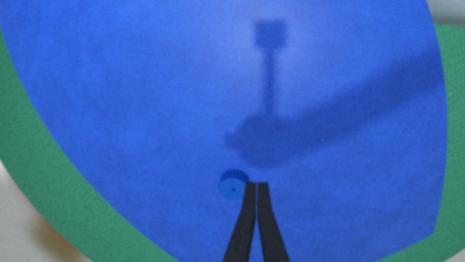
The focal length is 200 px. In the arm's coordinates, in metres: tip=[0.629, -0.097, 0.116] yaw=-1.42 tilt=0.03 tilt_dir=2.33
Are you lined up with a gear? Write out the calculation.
Gear: pixel (232, 183)
Spot straight below the gripper: (260, 130)
Error right in the picture ≈ -0.038 m
Error up in the picture ≈ -0.075 m
Picture right, in the arm's axes = (cos(yaw), sin(yaw)) = (cos(-1.42), sin(-1.42)) = (0.150, -0.989)
Picture up, in the arm's axes = (-sin(yaw), cos(yaw)) = (0.989, 0.150)
Move = error right × picture right + error up × picture up = -0.038 × (0.150, -0.989) + (-0.075) × (0.989, 0.150) = (-0.080, 0.026) m
Target = tip + move = (0.629, -0.097) + (-0.080, 0.026) = (0.549, -0.071) m
Length of the move = √((-0.080)² + 0.026²) = 0.084 m
Lined up (within 0.02 m)? 0.084 ≥ 0.02, so no
